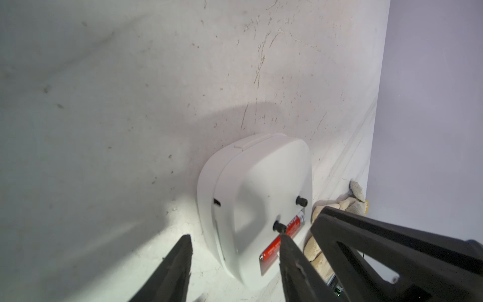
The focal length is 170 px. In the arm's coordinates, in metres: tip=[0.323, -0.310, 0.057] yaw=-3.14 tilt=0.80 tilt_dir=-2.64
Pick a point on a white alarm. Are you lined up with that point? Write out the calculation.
White alarm: pixel (251, 183)
Spot straight below the gripper: (238, 244)
Error right in the image ≈ 0.006 m
Error up in the image ≈ 0.033 m
Image right, in the arm's axes = (cos(yaw), sin(yaw)) = (cos(-3.14), sin(-3.14)) = (-1.000, -0.002)
Image up, in the arm's axes = (-sin(yaw), cos(yaw)) = (0.002, -1.000)
Move = error right × image right + error up × image up = 0.006 × (-1.000, -0.002) + 0.033 × (0.002, -1.000) = (-0.006, -0.033) m
New position = tip + move = (0.323, -0.310) + (-0.006, -0.033) = (0.317, -0.343) m
Distance to move = √((-0.006)² + (-0.033)²) = 0.034 m
Lined up (within 0.02 m)? 0.034 ≥ 0.02, so no
